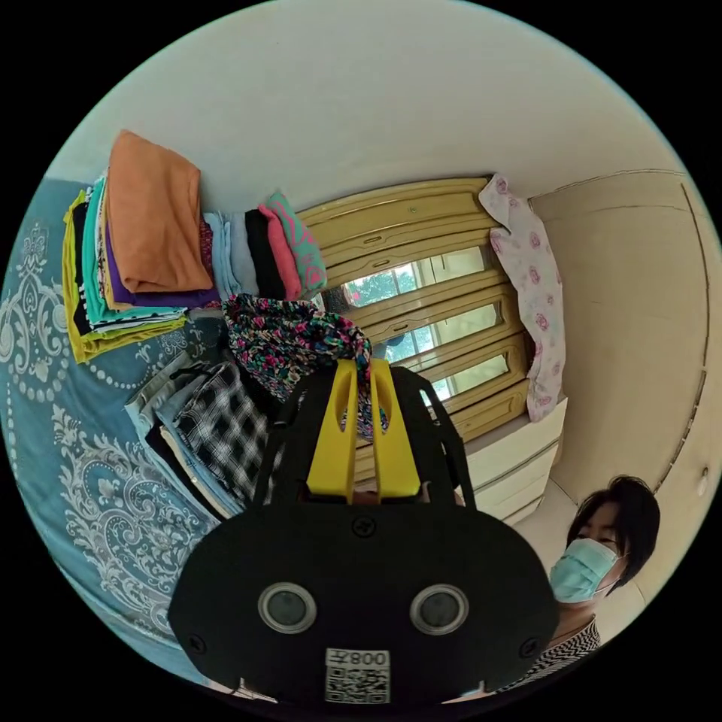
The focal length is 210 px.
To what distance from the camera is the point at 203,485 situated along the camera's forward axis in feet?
0.933

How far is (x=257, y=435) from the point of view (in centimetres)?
45.7

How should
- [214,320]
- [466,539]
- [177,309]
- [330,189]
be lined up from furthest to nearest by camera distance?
[330,189]
[214,320]
[177,309]
[466,539]

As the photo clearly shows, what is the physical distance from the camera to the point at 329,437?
77mm

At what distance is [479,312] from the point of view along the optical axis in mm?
1180

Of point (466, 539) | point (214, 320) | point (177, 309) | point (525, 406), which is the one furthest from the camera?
point (525, 406)

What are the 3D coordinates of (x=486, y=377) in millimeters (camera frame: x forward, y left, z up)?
(1338, -847, -53)

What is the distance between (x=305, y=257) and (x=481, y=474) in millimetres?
2032

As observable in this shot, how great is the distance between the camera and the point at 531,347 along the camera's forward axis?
119.6 centimetres

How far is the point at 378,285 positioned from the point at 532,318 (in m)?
1.013

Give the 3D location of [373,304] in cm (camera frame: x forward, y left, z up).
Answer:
(105.8, -4.4, 33.9)

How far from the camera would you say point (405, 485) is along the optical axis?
0.063 metres

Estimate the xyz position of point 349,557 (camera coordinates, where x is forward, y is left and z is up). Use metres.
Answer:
(0.040, 0.004, -0.047)

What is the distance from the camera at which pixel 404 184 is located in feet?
2.687

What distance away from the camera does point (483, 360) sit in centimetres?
128.3

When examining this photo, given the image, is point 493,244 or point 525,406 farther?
point 525,406

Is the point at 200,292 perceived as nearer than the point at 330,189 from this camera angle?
Yes

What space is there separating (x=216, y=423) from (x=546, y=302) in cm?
174.6

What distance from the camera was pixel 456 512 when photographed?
0.161 feet

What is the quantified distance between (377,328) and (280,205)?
29.06 inches

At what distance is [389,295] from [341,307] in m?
0.261

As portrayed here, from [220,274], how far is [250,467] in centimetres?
51.5

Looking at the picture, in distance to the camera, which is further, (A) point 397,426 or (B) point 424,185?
(B) point 424,185
